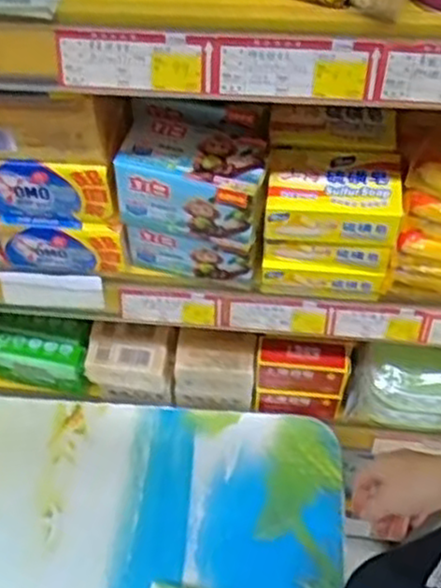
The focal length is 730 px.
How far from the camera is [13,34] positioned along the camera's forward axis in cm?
42.3

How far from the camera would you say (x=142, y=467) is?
32.36 inches

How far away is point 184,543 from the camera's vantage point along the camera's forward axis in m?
0.782

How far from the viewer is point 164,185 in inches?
21.35

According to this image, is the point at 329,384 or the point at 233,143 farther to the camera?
the point at 329,384

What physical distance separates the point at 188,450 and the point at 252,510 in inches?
3.82

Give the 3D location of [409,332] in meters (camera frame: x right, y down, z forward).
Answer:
(0.164, 0.033, 0.648)

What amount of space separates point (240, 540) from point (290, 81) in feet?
1.706

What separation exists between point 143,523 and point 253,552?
12.1 centimetres

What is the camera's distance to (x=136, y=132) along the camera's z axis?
551 mm

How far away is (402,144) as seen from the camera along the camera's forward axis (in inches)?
22.75

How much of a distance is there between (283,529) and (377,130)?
1.412ft

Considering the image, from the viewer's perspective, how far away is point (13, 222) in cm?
60.0

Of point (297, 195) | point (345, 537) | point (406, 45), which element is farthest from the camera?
point (345, 537)

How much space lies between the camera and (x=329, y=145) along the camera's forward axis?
577 mm

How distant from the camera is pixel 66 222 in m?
0.594

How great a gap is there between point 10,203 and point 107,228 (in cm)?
8.0

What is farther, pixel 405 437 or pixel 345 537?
pixel 405 437

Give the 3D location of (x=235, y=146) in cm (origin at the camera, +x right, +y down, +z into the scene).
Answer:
(1.2, -11.1, 54.7)

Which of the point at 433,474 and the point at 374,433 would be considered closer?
the point at 433,474

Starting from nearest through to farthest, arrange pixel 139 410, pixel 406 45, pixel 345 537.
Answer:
pixel 406 45
pixel 345 537
pixel 139 410

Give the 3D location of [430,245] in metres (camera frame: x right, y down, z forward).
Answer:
(0.163, -0.038, 0.575)

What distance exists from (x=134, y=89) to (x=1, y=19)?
8.7cm
